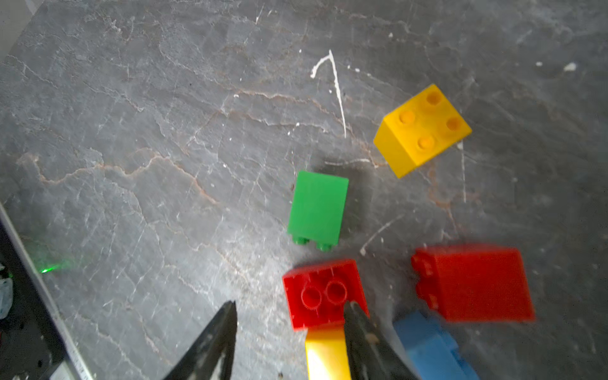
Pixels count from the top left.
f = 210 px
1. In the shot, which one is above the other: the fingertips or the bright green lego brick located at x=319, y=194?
the bright green lego brick located at x=319, y=194
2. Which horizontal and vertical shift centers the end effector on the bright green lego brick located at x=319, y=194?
0.015 m to the right, then 0.028 m up
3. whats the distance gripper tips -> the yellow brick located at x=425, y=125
~0.111 m
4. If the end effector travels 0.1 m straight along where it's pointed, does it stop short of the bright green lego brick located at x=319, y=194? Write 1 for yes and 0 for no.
0
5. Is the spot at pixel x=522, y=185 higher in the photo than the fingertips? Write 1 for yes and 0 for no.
1
